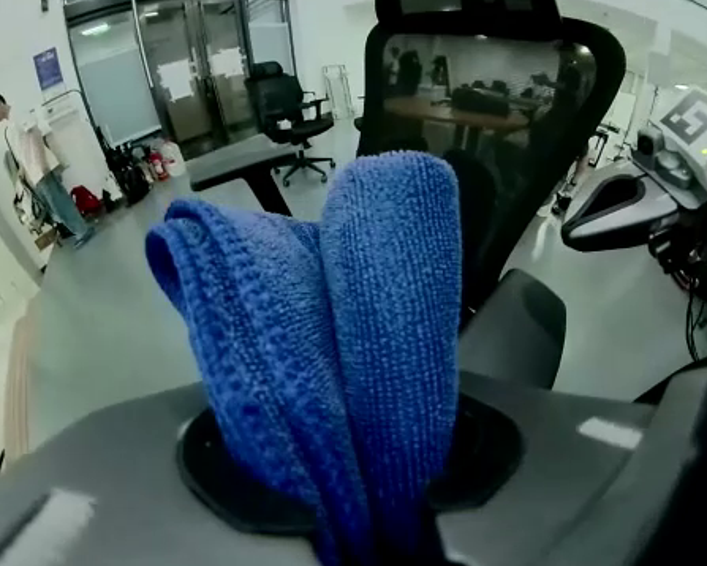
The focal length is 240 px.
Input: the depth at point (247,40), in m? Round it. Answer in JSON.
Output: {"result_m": 2.36}
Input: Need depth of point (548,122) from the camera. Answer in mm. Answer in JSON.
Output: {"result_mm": 256}
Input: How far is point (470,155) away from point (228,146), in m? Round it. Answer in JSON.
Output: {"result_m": 4.12}
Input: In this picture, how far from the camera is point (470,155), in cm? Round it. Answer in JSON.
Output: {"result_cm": 37}
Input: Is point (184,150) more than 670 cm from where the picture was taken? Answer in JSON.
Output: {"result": false}
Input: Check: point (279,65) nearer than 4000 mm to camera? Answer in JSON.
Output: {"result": true}
